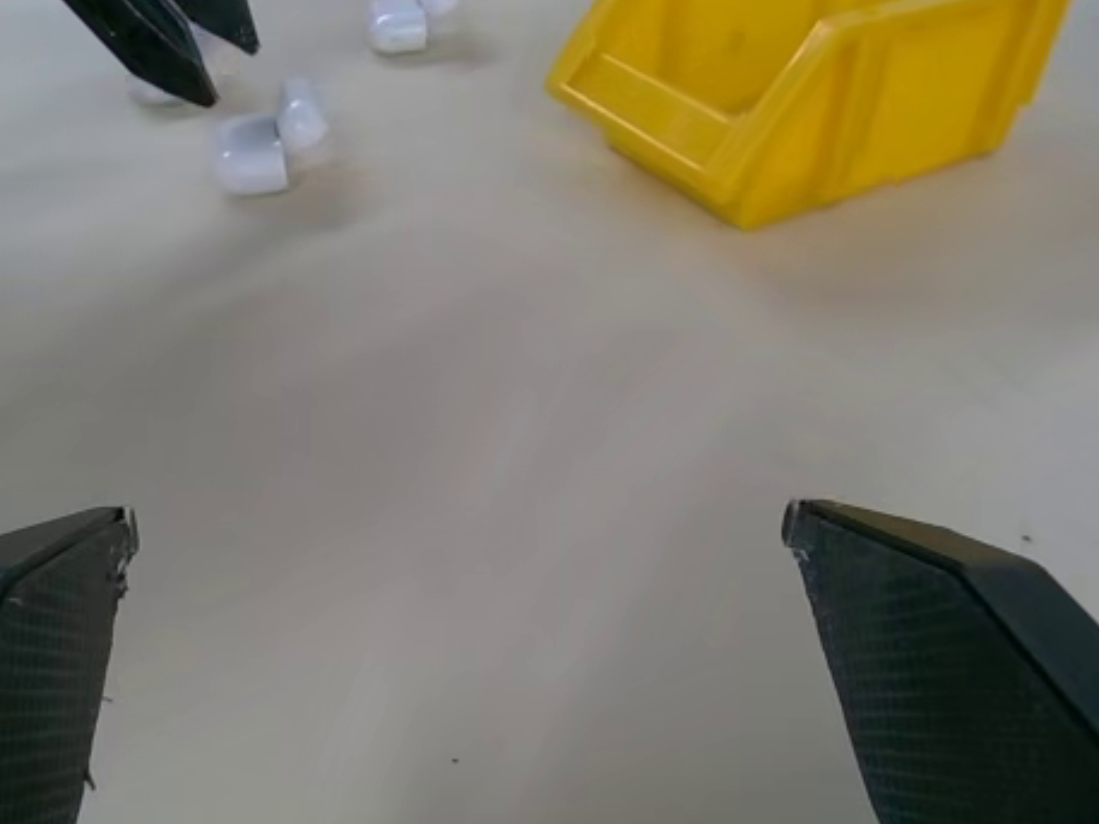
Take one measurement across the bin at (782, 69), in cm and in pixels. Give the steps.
Physical size ≈ 18.4 cm
Edges: (572, 108), (1067, 17)
Size in the image = √((1067 - 572)² + (108 - 17)²) = 503 px
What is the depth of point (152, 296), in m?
0.345
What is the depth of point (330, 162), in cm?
42.1
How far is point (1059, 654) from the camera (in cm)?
6.6
